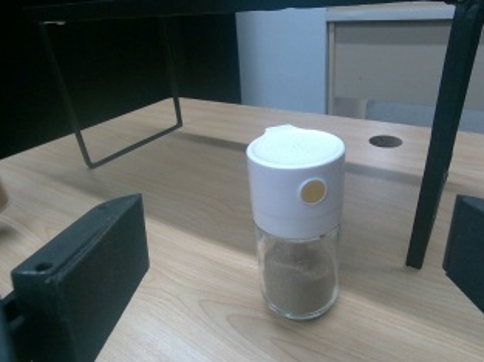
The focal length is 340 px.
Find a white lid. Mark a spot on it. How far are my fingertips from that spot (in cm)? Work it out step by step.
Where the fingertips would meet: pixel (292, 205), depth ≈ 11.2 cm
White lid: pixel (294, 153), depth ≈ 21.3 cm
Ahead = object depth - fingertip depth = 21.3 - 11.2 = 10.1 cm
Right of the fingertips ≈ 1.0 cm
Down from the fingertips ≈ -2.6 cm
Distance = √(ahead² + right² + down²) = √(10.1² + 1.0² + (-2.6)²) = 10.5 cm
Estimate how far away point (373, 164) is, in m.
0.52
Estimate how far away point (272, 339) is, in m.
0.26
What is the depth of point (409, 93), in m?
1.66
